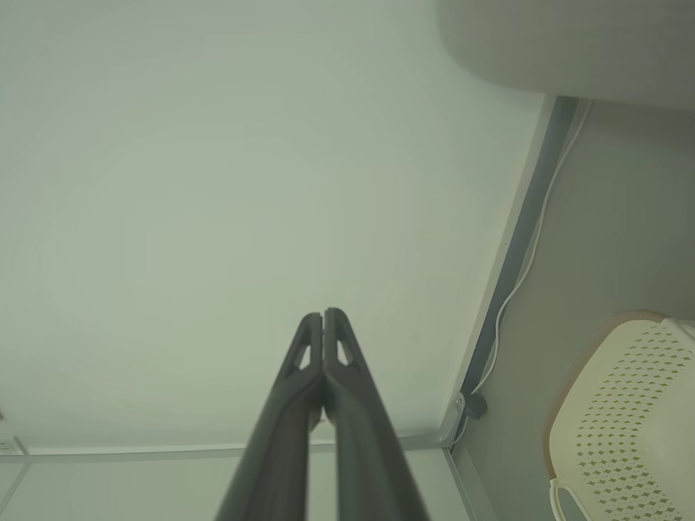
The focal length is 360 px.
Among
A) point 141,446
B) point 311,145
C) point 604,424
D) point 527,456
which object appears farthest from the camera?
point 141,446

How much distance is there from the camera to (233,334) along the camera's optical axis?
81.9cm

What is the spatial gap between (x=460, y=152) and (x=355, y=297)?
368mm

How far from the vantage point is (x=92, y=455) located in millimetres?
913

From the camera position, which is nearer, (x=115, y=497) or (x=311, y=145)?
(x=311, y=145)

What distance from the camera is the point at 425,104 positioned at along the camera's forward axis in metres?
0.673

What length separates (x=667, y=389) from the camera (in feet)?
1.582

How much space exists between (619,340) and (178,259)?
29.09 inches

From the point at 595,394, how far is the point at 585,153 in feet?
1.425

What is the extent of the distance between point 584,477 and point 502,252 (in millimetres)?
466

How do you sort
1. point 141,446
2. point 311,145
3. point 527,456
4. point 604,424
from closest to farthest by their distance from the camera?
point 604,424
point 311,145
point 527,456
point 141,446

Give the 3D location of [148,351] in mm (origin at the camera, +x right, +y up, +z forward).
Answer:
(-476, -215, 802)

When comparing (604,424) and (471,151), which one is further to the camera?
(471,151)

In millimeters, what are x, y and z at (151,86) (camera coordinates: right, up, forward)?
(-323, 287, 580)

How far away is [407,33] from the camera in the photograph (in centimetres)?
61.8

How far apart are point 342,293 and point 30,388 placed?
0.817 metres

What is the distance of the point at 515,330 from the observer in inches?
33.91

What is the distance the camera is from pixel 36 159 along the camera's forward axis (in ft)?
1.948

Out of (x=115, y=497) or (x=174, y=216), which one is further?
(x=115, y=497)

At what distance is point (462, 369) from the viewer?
980 mm

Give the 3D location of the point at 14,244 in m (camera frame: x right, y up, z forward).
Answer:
(-0.661, 0.034, 0.649)

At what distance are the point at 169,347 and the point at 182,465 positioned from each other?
388 mm

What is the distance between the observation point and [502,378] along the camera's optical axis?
904mm
